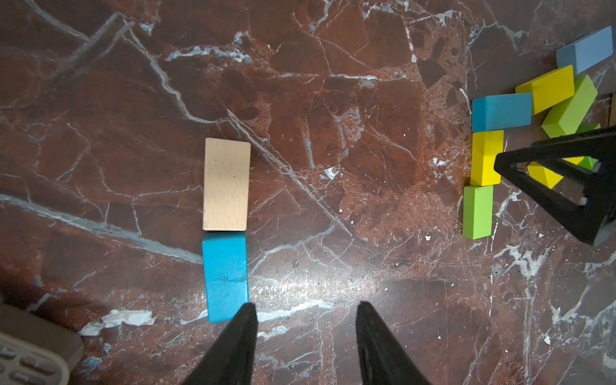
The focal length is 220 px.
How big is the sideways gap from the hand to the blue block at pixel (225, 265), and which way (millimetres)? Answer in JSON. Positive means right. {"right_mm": -59}
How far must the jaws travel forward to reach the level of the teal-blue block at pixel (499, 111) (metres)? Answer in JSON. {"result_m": 0.153}
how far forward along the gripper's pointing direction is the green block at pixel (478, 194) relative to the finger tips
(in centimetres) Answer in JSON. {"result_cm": 12.8}
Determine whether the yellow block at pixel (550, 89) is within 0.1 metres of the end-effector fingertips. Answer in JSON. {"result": false}
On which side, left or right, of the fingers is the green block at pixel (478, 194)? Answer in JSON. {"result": "right"}
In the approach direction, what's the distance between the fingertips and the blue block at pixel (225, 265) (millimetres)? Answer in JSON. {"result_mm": 54}
